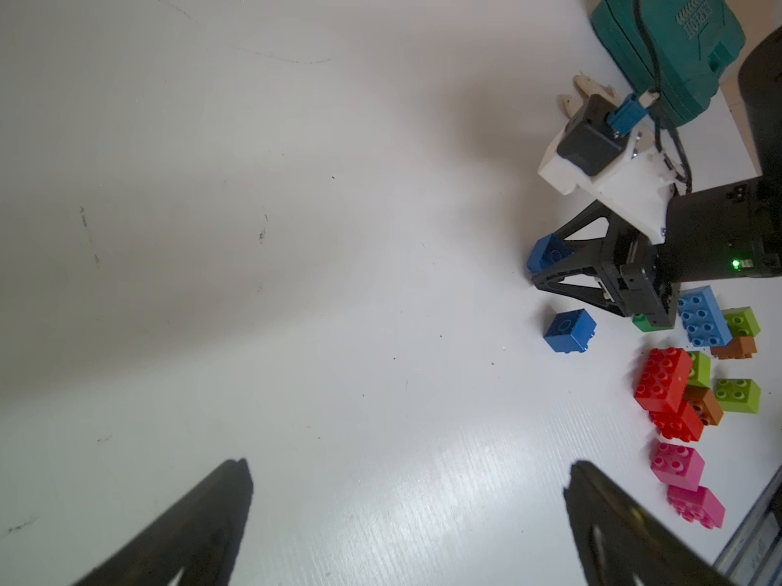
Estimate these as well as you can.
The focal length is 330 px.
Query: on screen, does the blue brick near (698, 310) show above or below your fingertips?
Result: above
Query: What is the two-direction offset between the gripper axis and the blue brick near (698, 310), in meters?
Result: right: 0.339 m, then down: 0.102 m
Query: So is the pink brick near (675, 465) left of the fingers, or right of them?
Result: right
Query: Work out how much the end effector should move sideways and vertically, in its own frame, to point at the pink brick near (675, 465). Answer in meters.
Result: right: 0.260 m, then down: 0.196 m
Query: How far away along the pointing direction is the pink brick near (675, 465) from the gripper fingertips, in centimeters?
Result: 14.9 cm
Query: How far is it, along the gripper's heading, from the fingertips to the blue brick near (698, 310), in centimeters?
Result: 26.8 cm
